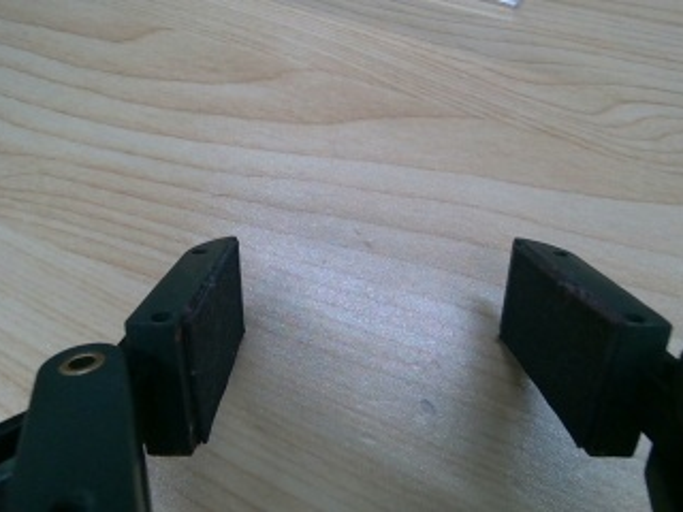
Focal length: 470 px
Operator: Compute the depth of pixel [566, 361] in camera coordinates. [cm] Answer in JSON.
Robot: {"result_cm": 7.4}
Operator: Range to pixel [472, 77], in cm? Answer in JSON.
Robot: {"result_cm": 14.8}
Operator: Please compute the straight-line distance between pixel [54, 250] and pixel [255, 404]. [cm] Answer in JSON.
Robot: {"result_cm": 6.6}
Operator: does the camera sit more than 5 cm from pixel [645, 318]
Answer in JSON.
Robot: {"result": true}
